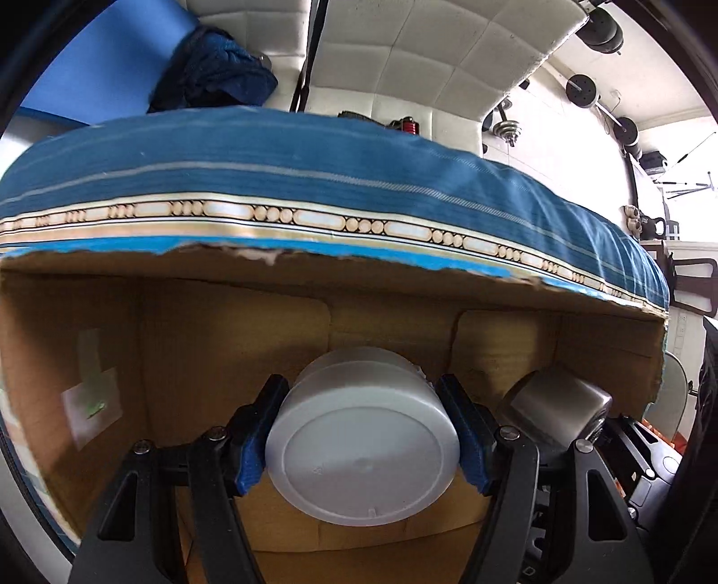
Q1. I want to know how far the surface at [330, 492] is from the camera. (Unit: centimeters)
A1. 8.2 cm

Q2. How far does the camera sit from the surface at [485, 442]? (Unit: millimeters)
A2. 74 mm

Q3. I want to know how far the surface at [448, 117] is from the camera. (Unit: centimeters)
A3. 48.4 cm

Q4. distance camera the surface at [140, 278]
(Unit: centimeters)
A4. 12.2 cm

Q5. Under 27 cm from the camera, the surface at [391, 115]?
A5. no

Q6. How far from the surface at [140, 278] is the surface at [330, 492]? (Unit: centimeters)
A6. 15.1 cm

